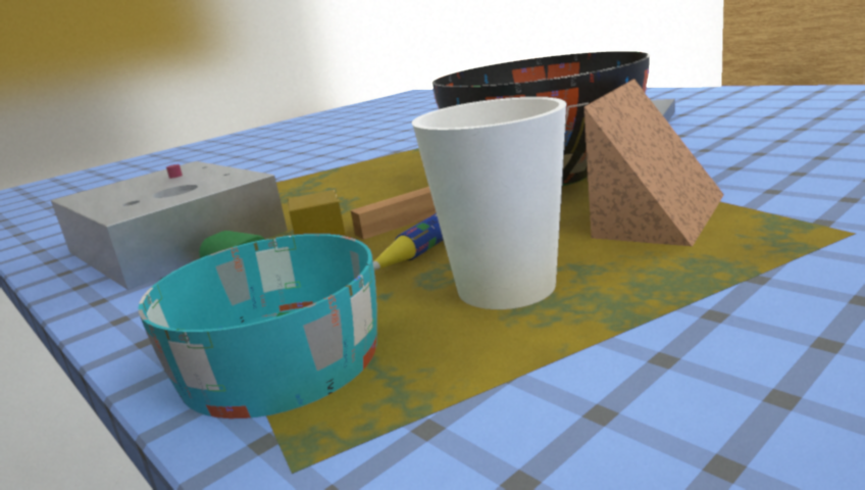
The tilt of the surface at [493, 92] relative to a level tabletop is 86 degrees.
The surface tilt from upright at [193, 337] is 0 degrees.
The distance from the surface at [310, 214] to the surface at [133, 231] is 4.6 inches.
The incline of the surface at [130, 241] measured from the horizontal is 90 degrees.
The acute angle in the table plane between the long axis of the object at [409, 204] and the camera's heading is 61 degrees.
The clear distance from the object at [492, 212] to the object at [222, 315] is 1.6 inches.
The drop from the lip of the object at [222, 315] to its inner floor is 1.6 inches.
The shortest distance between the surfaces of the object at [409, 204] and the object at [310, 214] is 0.3 inches.
